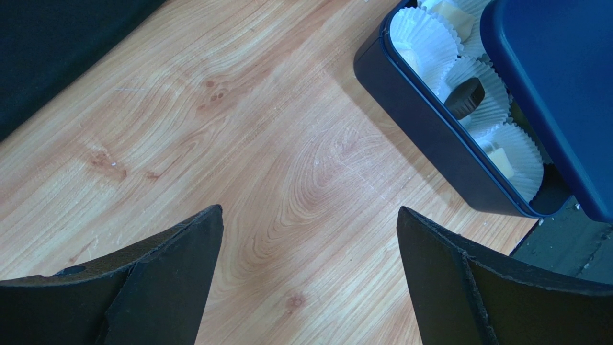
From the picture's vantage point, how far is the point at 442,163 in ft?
0.831

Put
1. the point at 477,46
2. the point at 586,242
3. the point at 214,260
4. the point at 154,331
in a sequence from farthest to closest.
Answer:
1. the point at 586,242
2. the point at 477,46
3. the point at 214,260
4. the point at 154,331

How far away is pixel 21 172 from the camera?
0.670ft

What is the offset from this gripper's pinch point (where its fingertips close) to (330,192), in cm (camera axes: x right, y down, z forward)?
(1.6, -0.6, 9.7)

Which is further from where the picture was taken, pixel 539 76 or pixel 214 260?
pixel 539 76

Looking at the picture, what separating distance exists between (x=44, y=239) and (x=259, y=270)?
146 mm

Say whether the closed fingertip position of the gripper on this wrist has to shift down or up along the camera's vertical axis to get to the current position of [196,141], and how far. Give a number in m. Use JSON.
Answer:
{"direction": "up", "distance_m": 0.044}

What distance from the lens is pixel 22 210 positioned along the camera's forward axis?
20.4 centimetres

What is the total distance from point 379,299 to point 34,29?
1.015 ft

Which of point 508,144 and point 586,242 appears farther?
point 586,242

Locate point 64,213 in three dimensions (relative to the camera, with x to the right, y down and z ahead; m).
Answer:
(-0.167, 0.026, 0.209)

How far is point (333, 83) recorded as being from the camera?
249 mm

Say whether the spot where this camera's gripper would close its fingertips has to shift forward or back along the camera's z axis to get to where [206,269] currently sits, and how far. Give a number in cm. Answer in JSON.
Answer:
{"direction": "back", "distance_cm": 2.4}

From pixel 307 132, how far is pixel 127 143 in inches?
5.11

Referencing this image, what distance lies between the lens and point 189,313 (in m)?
0.109

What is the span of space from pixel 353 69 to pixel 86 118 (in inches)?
7.83

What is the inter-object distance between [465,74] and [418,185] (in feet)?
0.321

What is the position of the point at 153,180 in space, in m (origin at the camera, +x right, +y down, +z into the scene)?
(-0.112, 0.004, 0.221)

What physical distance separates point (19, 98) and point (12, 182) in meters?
0.055

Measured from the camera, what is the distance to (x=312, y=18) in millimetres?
246

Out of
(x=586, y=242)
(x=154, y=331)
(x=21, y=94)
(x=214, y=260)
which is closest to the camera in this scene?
(x=154, y=331)

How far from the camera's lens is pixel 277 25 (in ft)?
0.788

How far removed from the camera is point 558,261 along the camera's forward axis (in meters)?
0.287

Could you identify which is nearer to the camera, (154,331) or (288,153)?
(154,331)

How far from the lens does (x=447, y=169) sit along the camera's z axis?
0.255 m

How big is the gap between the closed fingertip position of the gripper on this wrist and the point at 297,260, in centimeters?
10.3

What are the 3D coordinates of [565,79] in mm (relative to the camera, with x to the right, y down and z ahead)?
(174, -65, 210)
